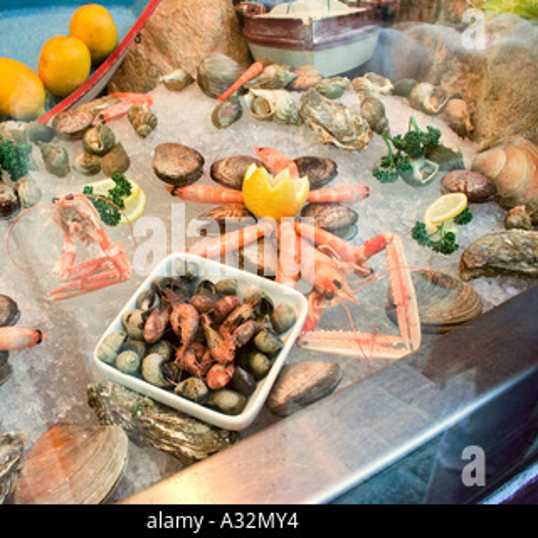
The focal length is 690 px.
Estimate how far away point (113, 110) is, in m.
0.77
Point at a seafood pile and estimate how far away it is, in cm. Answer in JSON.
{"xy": [200, 338], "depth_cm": 51.5}
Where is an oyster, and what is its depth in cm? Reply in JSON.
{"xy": [157, 424], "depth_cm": 47.6}
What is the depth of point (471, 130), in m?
0.73
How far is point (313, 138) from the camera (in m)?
0.74
